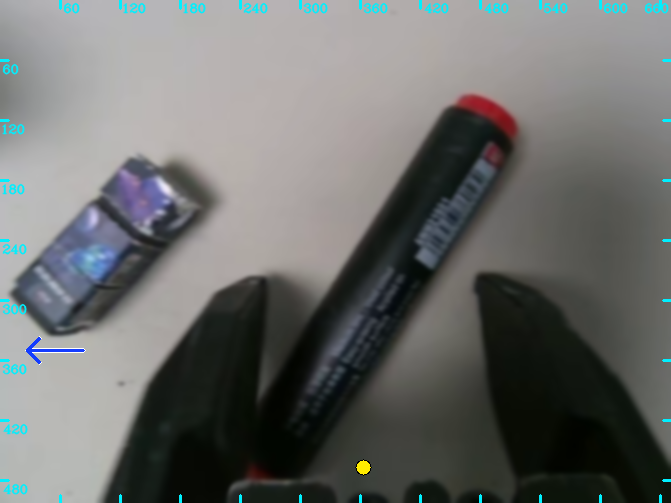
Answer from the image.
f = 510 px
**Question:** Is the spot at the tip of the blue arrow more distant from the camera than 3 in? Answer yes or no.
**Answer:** Yes

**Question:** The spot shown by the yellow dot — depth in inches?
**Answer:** Roughly 4.7 in

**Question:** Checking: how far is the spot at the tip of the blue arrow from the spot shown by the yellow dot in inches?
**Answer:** Roughly 3.4 in

